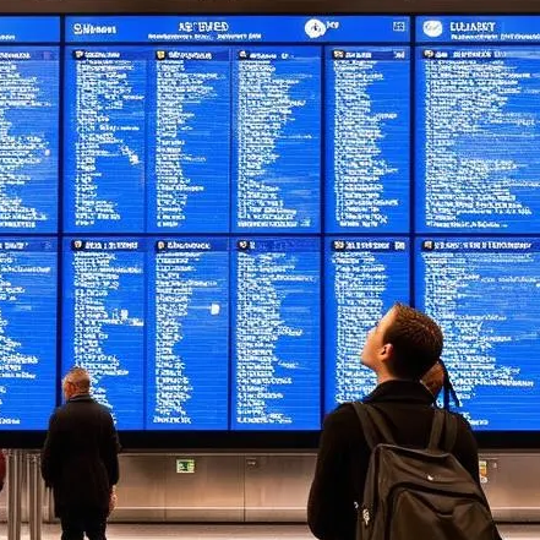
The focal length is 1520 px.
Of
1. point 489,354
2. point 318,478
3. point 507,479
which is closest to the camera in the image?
point 318,478

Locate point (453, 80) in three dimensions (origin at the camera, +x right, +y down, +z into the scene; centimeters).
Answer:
(72, -75, 594)

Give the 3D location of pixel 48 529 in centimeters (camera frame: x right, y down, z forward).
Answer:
(-233, 275, 1622)

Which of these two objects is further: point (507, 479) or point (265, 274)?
point (507, 479)

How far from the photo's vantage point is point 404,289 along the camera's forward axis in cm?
593

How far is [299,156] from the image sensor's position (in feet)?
19.7

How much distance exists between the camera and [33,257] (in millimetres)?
6171

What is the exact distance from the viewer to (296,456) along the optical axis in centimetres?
1654

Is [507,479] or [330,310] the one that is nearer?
[330,310]

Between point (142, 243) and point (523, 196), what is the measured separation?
5.00ft

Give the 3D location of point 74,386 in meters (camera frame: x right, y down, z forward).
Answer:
(-0.79, 0.47, 6.18)

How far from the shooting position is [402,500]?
4.34 m

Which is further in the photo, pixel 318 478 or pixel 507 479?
pixel 507 479

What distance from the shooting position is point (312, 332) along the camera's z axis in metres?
6.00

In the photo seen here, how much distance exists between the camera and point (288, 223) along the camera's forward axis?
6.01 metres

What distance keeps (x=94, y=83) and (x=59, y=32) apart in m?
0.26

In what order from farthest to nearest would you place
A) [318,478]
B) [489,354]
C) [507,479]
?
[507,479] → [489,354] → [318,478]

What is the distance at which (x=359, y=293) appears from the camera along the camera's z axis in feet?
19.5

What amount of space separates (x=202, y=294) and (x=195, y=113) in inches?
28.4

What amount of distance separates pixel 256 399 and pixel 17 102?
154cm

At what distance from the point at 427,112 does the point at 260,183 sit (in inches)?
28.4

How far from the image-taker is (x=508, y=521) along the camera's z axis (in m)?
16.7

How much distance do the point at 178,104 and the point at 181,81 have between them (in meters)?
0.09
